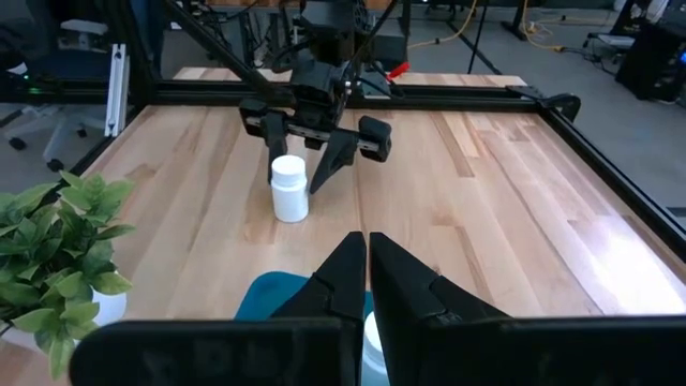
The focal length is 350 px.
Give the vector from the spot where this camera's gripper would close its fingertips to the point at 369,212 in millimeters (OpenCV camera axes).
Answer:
(24, 9, 315)

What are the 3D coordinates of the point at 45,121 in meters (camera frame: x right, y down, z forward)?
(-1.717, -0.397, 2.004)

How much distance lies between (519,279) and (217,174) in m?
0.39

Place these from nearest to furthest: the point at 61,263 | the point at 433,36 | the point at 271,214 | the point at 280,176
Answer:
the point at 61,263 → the point at 280,176 → the point at 271,214 → the point at 433,36

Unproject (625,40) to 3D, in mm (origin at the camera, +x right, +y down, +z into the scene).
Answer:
(2807, -1479, 3405)

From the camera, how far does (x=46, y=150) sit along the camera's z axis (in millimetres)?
1768

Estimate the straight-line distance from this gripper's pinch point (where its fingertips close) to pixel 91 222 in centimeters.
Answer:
21.0

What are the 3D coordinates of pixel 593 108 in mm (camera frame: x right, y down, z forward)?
(1908, -615, 2612)

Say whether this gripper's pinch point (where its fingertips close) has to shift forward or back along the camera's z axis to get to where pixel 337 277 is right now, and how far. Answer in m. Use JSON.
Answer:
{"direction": "back", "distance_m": 0.035}

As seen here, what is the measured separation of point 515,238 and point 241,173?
0.35 metres

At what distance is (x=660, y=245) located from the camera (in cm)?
39.6

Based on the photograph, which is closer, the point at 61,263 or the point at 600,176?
the point at 61,263

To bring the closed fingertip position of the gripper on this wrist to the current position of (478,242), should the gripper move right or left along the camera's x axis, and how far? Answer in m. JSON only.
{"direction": "right", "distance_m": 0.144}

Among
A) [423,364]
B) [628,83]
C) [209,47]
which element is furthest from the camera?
[628,83]

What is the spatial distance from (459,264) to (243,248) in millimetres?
230

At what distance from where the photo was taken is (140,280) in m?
0.34

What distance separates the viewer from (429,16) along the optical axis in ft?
14.84

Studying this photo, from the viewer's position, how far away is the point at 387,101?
63.4 centimetres

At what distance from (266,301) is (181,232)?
0.590 ft

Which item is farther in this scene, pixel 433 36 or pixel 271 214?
pixel 433 36

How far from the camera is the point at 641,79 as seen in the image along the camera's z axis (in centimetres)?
279.5

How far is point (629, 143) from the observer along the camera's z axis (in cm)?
223.6

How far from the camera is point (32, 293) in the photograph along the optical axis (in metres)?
0.21

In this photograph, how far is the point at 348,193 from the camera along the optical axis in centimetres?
45.3

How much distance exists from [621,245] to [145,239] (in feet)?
1.75

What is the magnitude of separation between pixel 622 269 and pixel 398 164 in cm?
28.5

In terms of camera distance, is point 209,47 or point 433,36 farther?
point 433,36
